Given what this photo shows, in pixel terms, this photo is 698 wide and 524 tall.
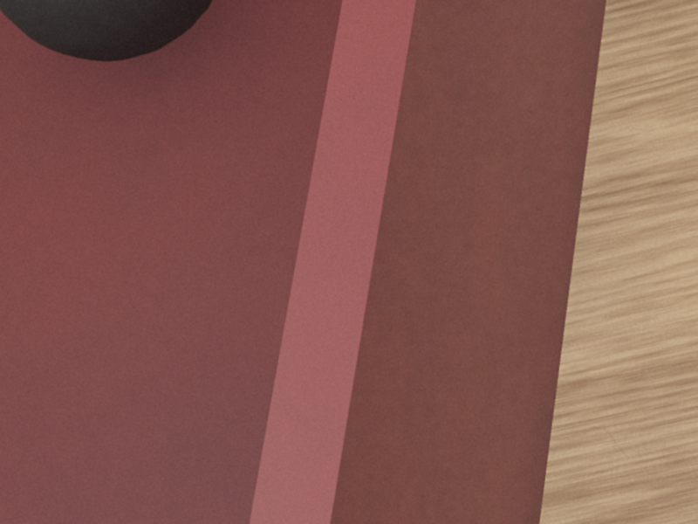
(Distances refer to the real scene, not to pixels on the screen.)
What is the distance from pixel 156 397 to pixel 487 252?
0.443 ft

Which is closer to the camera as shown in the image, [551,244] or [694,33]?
[551,244]

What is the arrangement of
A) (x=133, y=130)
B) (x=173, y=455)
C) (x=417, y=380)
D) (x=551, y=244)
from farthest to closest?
(x=133, y=130)
(x=173, y=455)
(x=551, y=244)
(x=417, y=380)

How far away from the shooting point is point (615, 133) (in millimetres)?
490

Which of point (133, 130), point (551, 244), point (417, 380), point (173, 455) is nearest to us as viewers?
point (417, 380)

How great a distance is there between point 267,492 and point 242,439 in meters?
0.19

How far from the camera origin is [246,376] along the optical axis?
19.16 inches

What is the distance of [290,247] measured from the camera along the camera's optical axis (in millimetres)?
497

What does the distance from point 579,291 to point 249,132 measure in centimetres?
9.9

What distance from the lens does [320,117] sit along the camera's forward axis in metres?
0.51

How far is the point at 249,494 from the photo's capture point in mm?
475

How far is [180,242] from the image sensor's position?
1.657 ft

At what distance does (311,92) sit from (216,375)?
80mm

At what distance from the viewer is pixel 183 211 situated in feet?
1.67

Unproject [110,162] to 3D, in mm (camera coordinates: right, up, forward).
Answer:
(-63, 27, 519)

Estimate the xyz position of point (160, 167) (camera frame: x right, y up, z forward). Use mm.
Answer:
(-50, 25, 515)

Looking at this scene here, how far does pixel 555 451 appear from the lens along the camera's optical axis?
18.24 inches

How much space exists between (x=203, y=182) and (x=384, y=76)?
0.20 metres

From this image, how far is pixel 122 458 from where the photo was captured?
48.7 centimetres

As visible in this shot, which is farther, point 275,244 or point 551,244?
point 275,244

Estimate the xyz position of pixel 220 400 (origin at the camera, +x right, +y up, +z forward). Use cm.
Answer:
(-3.2, -3.4, 48.6)

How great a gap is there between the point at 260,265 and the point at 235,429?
43mm
